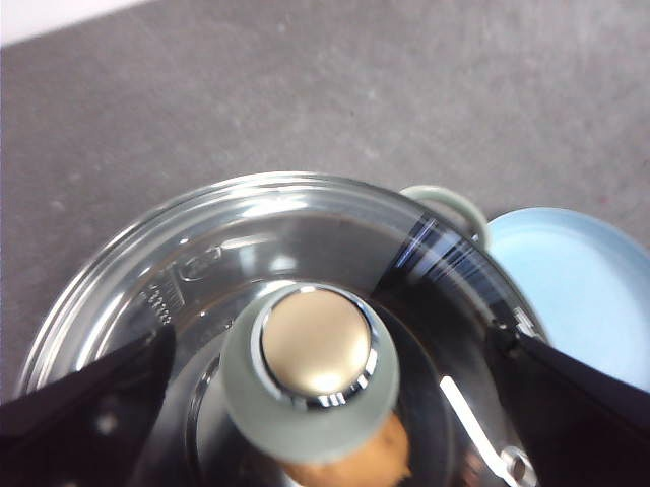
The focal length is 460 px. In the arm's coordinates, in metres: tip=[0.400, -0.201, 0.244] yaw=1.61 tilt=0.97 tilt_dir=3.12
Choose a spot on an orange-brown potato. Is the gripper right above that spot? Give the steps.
Orange-brown potato: at (380, 464)
Spot straight below the gripper: (325, 375)
Gap right in the picture ≈ 0.035 m
Gap up in the picture ≈ -0.010 m
Picture right, in the arm's axes = (cos(yaw), sin(yaw)) = (cos(1.61), sin(1.61)) = (-0.039, 0.999)
Picture up, in the arm's axes = (-sin(yaw), cos(yaw)) = (-0.999, -0.039)
Move = gap right × picture right + gap up × picture up = 0.035 × (-0.039, 0.999) + (-0.010) × (-0.999, -0.039) = (0.009, 0.035) m
New position = tip + move = (0.400, -0.201) + (0.009, 0.035) = (0.409, -0.166) m
Distance to move = √(0.009² + 0.035²) = 0.036 m
Lined up (within 0.02 m)? 0.036 ≥ 0.02, so no
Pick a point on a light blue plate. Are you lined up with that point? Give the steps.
Light blue plate: at (581, 273)
Spot straight below the gripper: (325, 375)
Gap right in the picture ≈ 0.244 m
Gap up in the picture ≈ 0.163 m
Picture right, in the arm's axes = (cos(yaw), sin(yaw)) = (cos(1.61), sin(1.61)) = (-0.039, 0.999)
Picture up, in the arm's axes = (-sin(yaw), cos(yaw)) = (-0.999, -0.039)
Move = gap right × picture right + gap up × picture up = 0.244 × (-0.039, 0.999) + 0.163 × (-0.999, -0.039) = (-0.172, 0.237) m
New position = tip + move = (0.400, -0.201) + (-0.172, 0.237) = (0.228, 0.036) m
Distance to move = √((-0.172)² + 0.237²) = 0.293 m
Lined up (within 0.02 m)? 0.293 ≥ 0.02, so no
